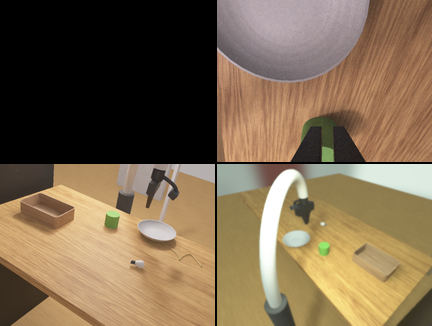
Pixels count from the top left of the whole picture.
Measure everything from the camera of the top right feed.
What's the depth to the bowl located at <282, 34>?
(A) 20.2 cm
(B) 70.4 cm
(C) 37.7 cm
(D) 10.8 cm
(A)
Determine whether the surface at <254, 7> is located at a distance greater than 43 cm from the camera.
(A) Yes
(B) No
(B)
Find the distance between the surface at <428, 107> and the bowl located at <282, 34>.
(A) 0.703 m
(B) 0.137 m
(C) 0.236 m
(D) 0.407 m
(C)
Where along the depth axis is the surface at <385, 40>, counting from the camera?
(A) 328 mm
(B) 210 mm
(B)
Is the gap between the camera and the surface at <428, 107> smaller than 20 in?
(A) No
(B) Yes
(B)
